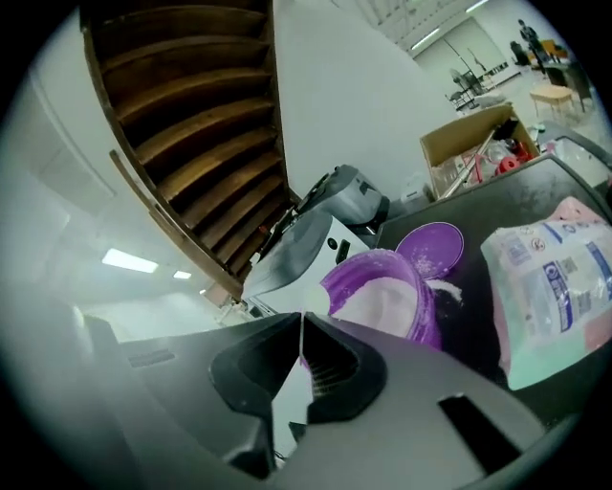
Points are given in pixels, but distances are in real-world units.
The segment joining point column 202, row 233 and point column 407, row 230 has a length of 147 cm.
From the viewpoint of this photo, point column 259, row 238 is 181 cm away.
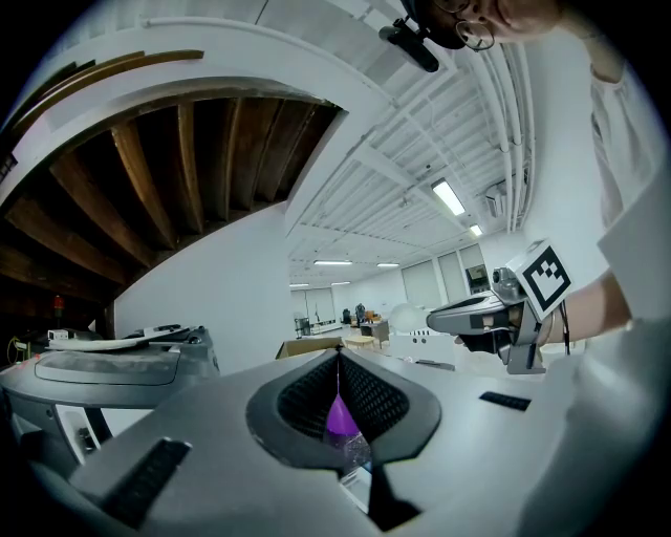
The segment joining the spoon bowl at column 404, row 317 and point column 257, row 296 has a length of 159 cm.
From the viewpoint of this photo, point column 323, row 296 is 545 cm away.
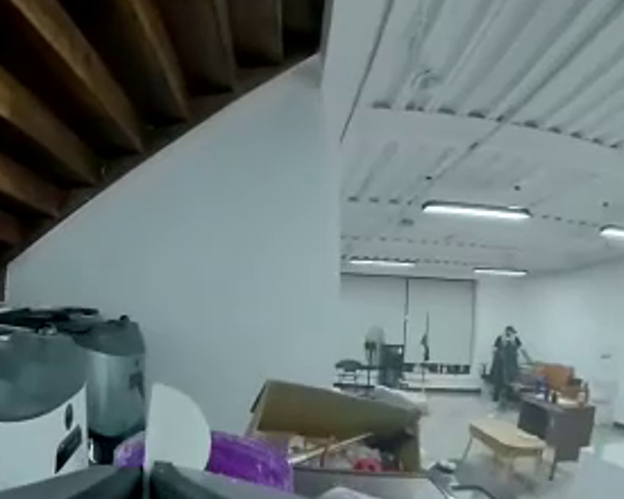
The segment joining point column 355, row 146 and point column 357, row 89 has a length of 108 cm.
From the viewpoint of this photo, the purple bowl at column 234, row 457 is 32 cm away.
